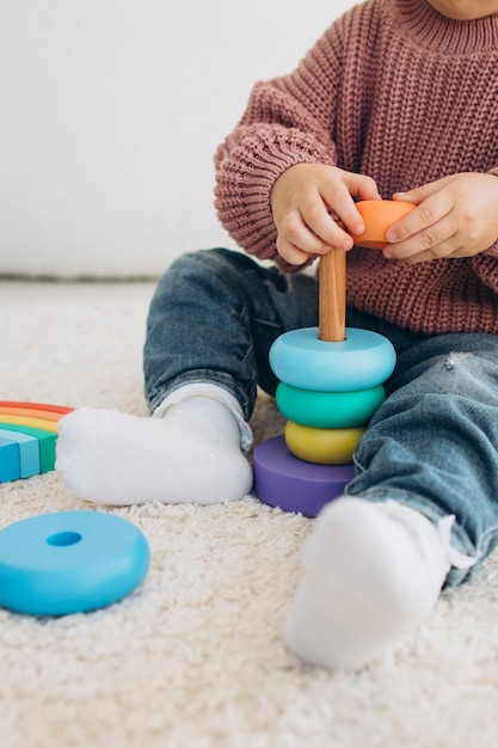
**I'm curious how wide the wooden stacking toy at (326, 387) is.**
0.069 meters

**Give your best guess for how wide the white sock at (158, 451) is.**
0.062 meters

**Measure the knit sweater sleeve at (277, 145) to the purple base ring at (296, 479), straight line.**
0.244 meters

**Next, the distance between the teal ring at (332, 360) and the green ring at (329, 406).**
0.032 meters

